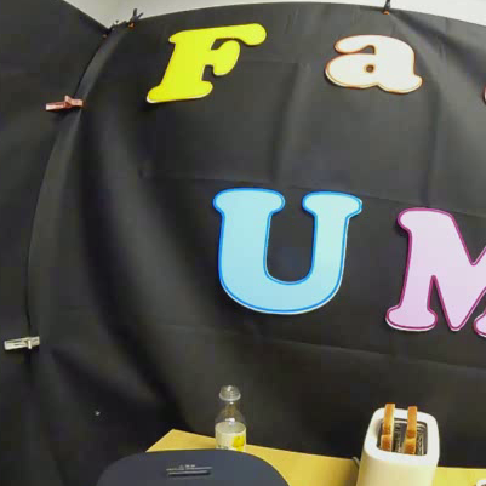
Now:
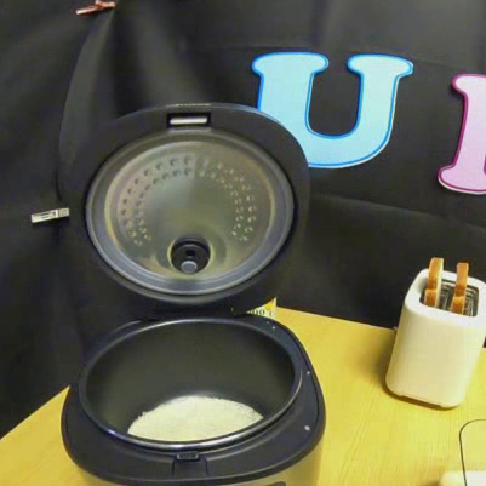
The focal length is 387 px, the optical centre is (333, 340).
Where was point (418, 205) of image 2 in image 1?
[368, 344]
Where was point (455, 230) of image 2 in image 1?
[402, 365]
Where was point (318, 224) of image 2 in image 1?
[279, 366]
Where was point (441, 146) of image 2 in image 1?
[388, 286]
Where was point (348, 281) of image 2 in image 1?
[311, 418]
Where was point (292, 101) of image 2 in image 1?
[252, 244]
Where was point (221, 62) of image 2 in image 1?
[184, 193]
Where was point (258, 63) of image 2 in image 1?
[220, 199]
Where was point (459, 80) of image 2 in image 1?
[404, 216]
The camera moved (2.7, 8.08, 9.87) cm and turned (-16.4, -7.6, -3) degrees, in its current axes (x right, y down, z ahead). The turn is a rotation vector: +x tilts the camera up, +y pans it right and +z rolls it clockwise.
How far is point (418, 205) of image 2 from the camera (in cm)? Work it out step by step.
Same point in image 1: (368, 344)
Lens distortion: too large to triangulate
Depth: about 72.8 cm
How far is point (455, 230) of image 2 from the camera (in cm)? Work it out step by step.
Same point in image 1: (402, 365)
Lens distortion: too large to triangulate
Depth: about 73.8 cm
